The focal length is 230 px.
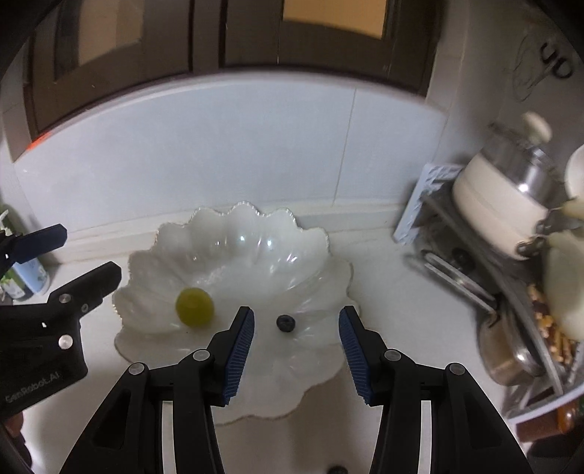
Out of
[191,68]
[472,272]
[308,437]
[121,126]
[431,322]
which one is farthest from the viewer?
[472,272]

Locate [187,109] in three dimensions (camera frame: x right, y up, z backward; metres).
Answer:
(-0.129, 0.159, -0.229)

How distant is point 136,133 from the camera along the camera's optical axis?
0.228 m

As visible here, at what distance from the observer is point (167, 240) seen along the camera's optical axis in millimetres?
293

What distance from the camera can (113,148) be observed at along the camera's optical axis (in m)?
0.228

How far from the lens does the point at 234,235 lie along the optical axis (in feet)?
1.098

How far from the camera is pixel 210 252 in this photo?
0.327 m

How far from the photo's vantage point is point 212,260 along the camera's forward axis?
1.072 feet

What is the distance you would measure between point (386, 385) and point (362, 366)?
0.014 metres

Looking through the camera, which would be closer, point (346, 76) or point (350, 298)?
point (350, 298)

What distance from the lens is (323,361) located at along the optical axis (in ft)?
0.650

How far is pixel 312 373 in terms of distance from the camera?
188mm

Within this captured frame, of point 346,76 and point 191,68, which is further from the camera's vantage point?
point 346,76

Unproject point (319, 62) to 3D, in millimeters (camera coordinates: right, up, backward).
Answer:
(39, 264, -271)

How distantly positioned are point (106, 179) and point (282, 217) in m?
0.282

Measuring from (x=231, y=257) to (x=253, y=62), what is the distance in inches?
11.58

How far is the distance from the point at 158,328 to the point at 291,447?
0.210 metres

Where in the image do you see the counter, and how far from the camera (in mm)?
[397,292], 323 mm
